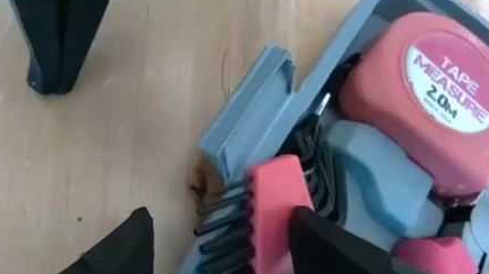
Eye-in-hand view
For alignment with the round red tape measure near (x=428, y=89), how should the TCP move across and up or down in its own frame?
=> Right 0.069 metres, up 0.038 metres
